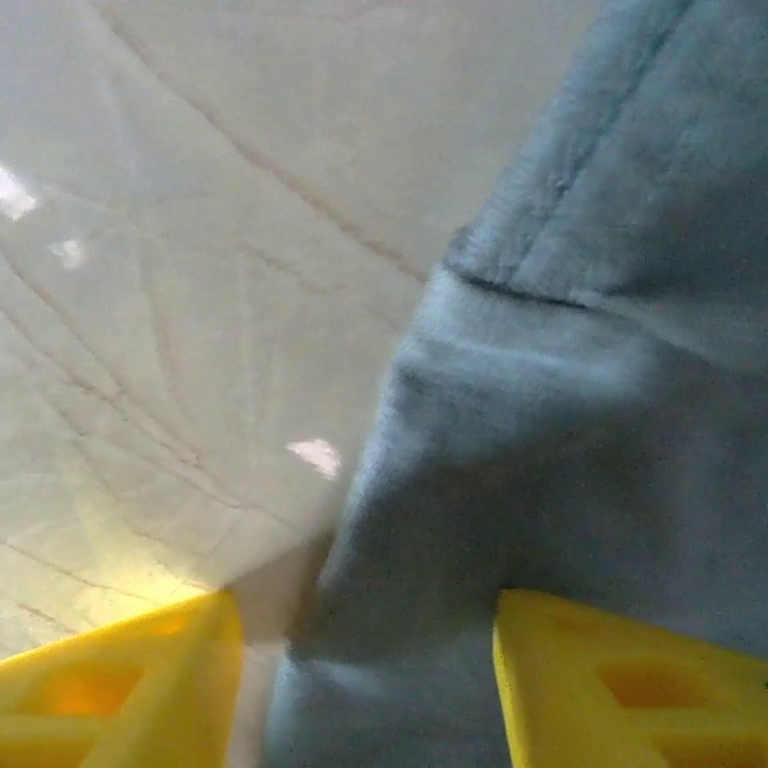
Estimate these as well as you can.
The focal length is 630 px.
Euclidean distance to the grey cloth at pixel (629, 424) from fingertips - 47 millimetres
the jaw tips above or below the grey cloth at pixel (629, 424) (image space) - below
